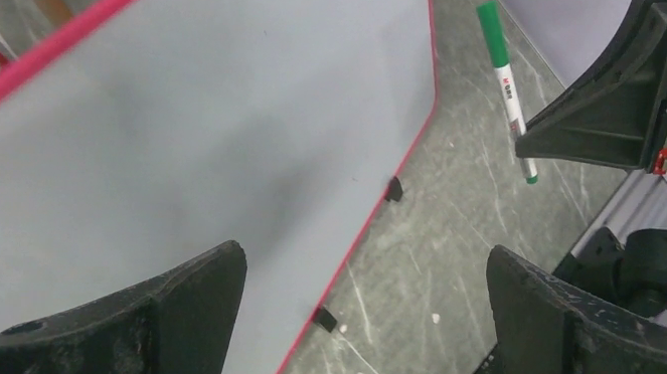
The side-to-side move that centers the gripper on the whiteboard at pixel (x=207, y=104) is 8.3 cm left.
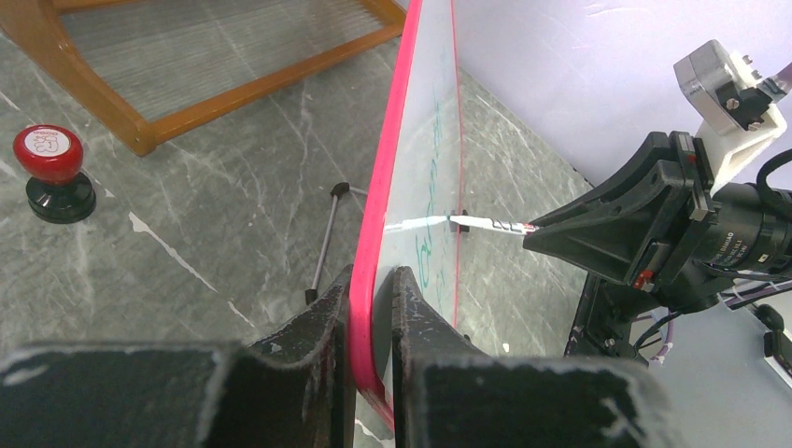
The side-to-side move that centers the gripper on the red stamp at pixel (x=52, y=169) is 21.8 cm left.
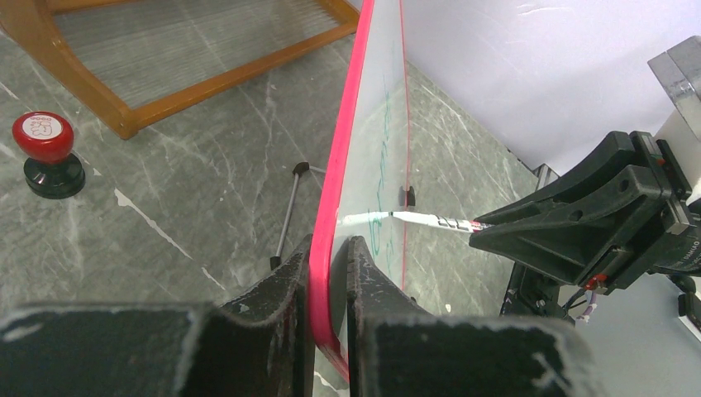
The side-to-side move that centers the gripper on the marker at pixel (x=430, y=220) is 7.0 cm right.
